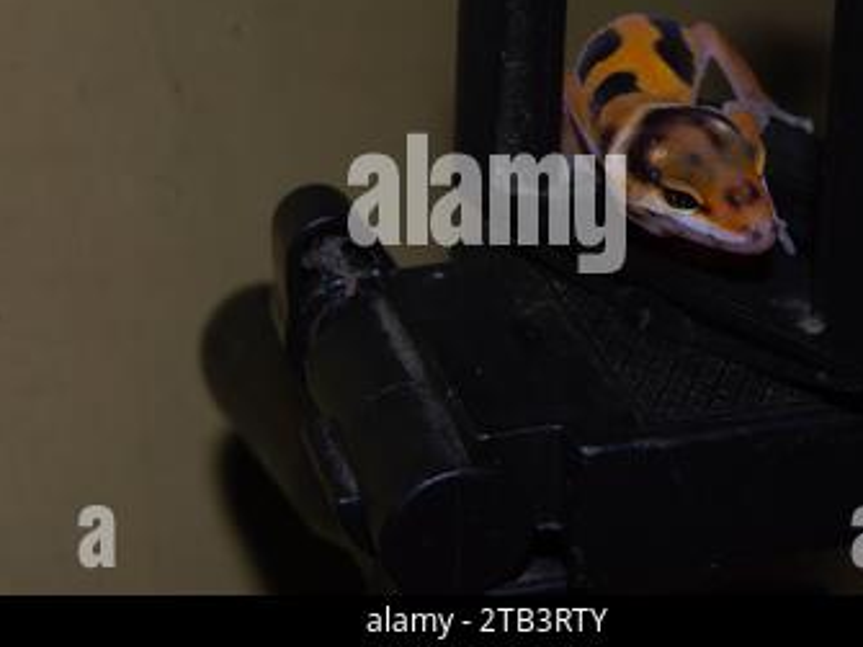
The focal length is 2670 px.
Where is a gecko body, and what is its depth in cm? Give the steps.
Position in the image: (678, 132)
Edges: (601, 29), (768, 248)
Size in the image = √((768 - 601)² + (248 - 29)²) = 275 px
True size ≈ 3.2 cm
Distance from the camera = focal length × true size / size in the image = 2670 × 3.2 / 275 = 31.1 cm
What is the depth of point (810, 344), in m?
0.283
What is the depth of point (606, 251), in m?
0.311
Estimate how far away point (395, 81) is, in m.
0.412
